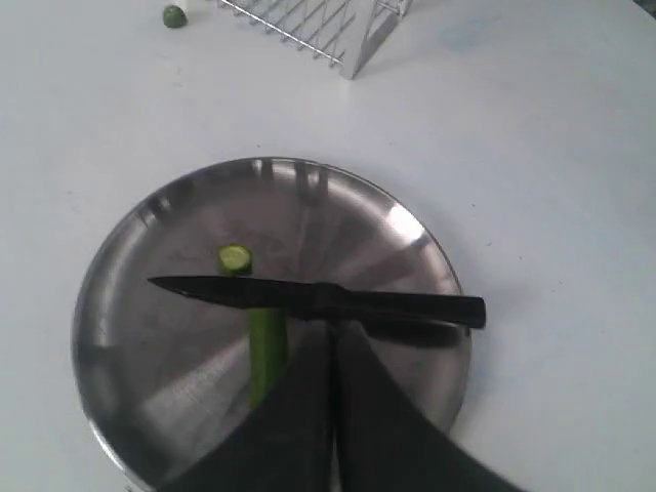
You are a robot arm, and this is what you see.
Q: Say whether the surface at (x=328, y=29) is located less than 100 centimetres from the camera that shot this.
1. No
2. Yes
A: 2.
